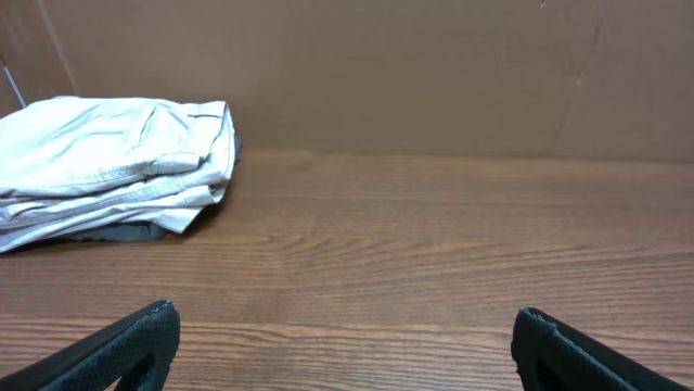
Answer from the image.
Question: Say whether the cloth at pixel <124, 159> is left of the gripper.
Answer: yes

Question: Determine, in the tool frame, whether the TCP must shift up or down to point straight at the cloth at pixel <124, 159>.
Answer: down

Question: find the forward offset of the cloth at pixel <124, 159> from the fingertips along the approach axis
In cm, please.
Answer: 29.3 cm

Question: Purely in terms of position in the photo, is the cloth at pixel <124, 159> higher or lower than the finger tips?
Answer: higher

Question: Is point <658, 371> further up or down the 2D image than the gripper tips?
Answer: down

